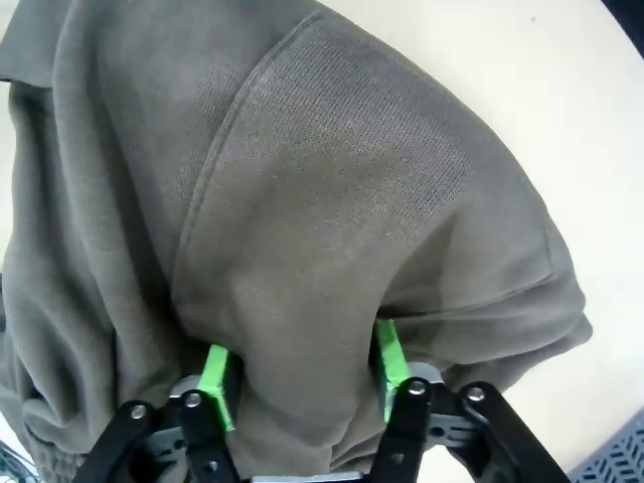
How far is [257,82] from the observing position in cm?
9.0

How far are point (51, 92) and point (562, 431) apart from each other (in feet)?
1.238

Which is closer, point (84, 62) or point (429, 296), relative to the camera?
point (84, 62)

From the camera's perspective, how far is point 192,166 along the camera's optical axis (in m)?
0.100

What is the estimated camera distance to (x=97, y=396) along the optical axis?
11.0 centimetres

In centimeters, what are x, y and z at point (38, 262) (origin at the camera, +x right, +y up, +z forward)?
(-9.7, -0.4, 9.9)

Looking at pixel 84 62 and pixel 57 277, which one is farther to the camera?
pixel 57 277

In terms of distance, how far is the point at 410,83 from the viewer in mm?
94

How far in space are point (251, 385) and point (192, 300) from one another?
0.118ft

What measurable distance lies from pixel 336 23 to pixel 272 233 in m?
0.064

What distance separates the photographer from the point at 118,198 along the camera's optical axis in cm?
10.0

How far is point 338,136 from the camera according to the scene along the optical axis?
3.81 inches

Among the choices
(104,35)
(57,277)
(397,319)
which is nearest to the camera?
(104,35)

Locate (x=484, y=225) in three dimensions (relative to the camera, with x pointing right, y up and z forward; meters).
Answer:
(0.053, 0.008, 0.112)

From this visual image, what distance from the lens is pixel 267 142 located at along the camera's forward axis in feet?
0.316

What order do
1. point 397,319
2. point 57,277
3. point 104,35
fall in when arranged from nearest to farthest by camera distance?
point 104,35 → point 57,277 → point 397,319

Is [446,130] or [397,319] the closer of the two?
[446,130]

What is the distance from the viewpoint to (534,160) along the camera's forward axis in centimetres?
14.7

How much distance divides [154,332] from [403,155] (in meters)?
0.097

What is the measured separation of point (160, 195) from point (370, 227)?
65 millimetres

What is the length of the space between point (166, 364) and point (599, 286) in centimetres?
22.8

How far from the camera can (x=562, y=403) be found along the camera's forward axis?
212mm

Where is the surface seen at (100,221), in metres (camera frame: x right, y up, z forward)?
(-0.066, 0.008, 0.096)
